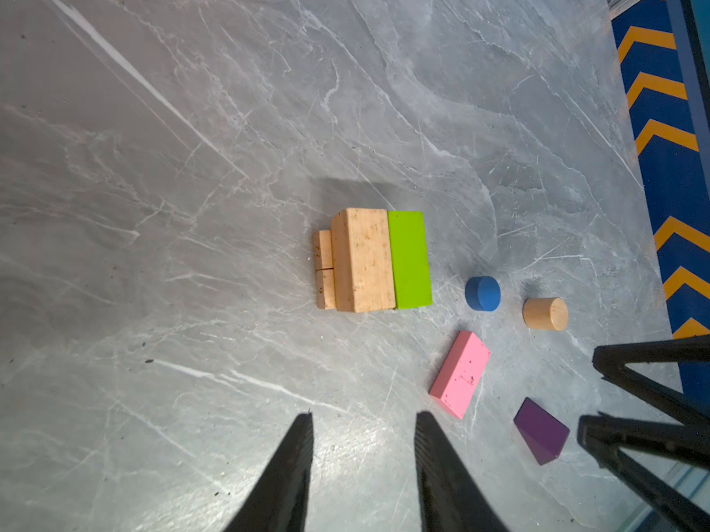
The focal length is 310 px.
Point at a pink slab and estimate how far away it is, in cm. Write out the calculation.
Position in the image: (453, 389)
Endpoints: (444, 408), (477, 337)
Size in pixels = √((477 - 444)² + (408 - 337)²) = 78 px
Actual size ≈ 6.2 cm
Distance = focal length × actual size / size in pixels = 310 × 6.2 / 78 = 24.6 cm
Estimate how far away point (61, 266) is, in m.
0.15
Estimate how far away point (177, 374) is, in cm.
17.2
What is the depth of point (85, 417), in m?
0.15
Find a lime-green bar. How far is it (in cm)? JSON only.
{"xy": [408, 237], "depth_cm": 20.5}
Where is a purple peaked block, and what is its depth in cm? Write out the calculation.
Position in the image: (544, 432)
Endpoints: (528, 445), (551, 415)
Size in pixels = √((551 - 528)² + (445 - 415)²) = 38 px
Actual size ≈ 3.4 cm
Distance = focal length × actual size / size in pixels = 310 × 3.4 / 38 = 27.7 cm
